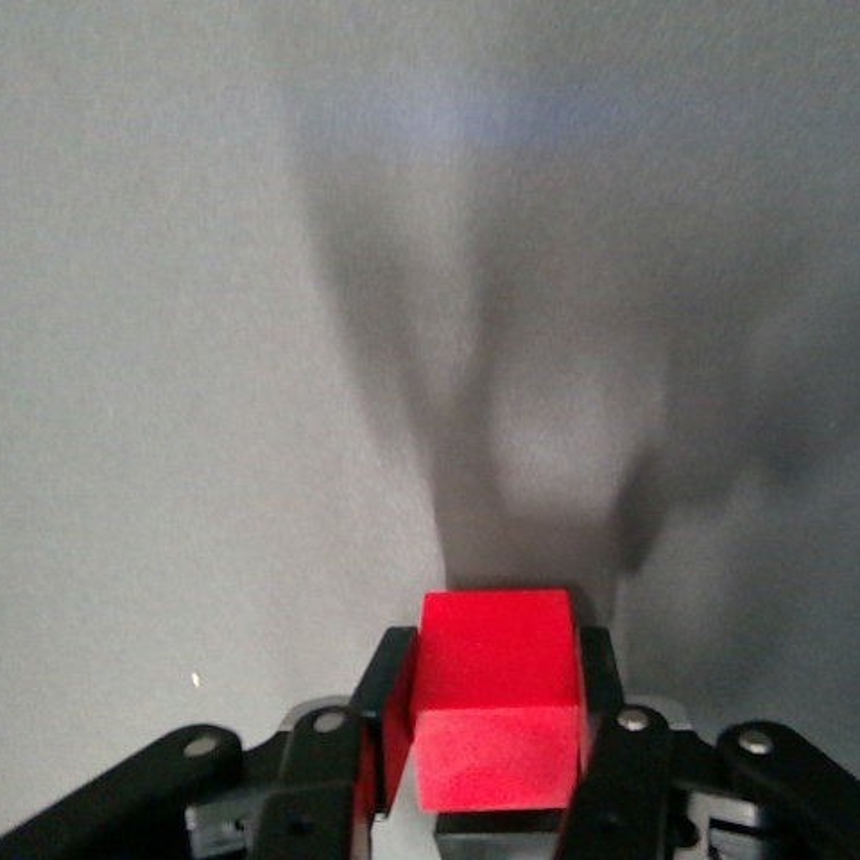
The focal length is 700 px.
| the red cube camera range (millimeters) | 140 |
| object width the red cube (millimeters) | 32 |
